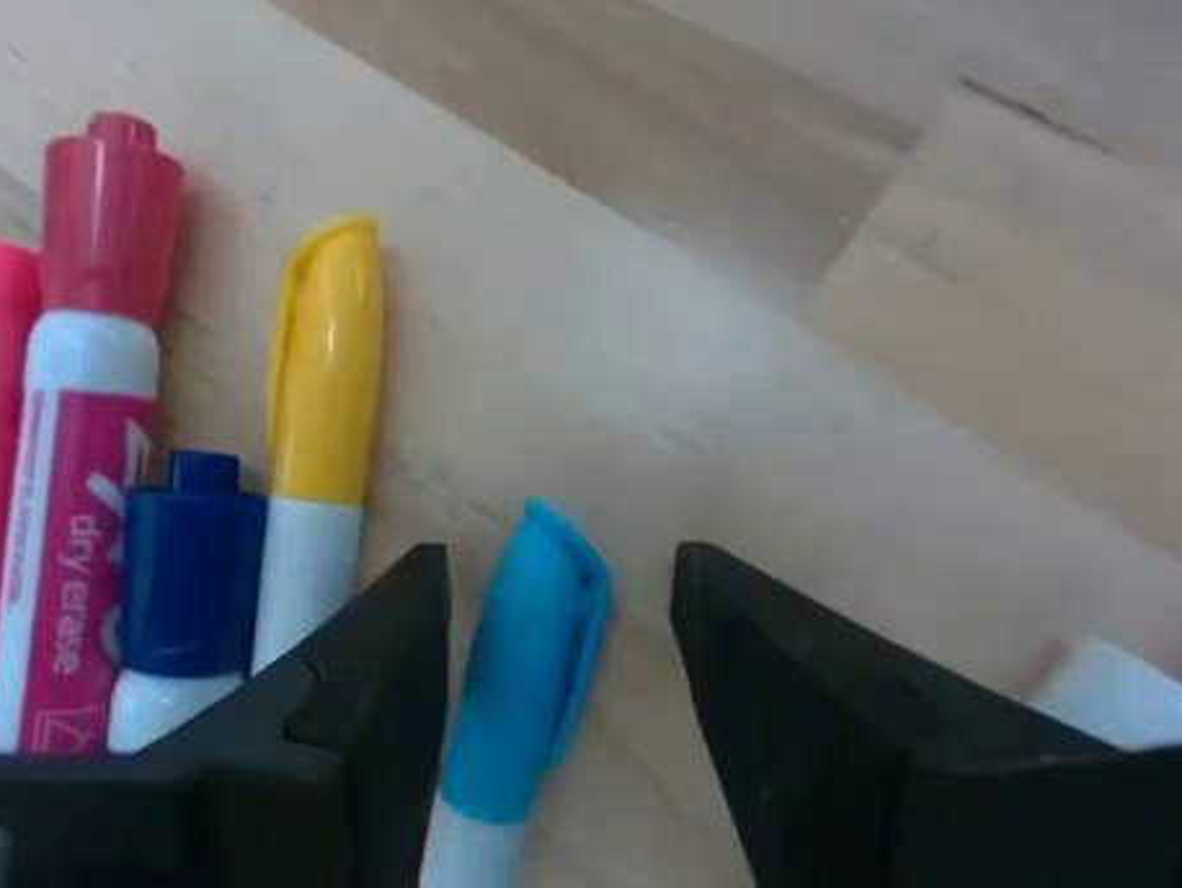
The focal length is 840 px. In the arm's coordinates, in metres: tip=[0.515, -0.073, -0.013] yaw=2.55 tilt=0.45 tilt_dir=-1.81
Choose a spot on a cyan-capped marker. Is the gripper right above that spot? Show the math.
Cyan-capped marker: pixel (522, 644)
Where the gripper would land: (567, 568)
Gap right in the picture ~ -0.005 m
Gap up in the picture ~ -0.008 m
Picture right, in the arm's axes = (cos(yaw), sin(yaw)) = (cos(2.55), sin(2.55)) = (-0.830, 0.558)
Picture up, in the arm's axes = (-sin(yaw), cos(yaw)) = (-0.558, -0.830)
Move = gap right * picture right + gap up * picture up = -0.005 * (-0.830, 0.558) + (-0.008) * (-0.558, -0.830) = (0.009, 0.004) m
Goal = tip + move = (0.515, -0.073) + (0.009, 0.004) = (0.524, -0.069) m
Length of the move = sqrt(0.009**2 + 0.004**2) = 0.010 m
Lined up (within 0.02 m)? 0.010 < 0.02, so yes
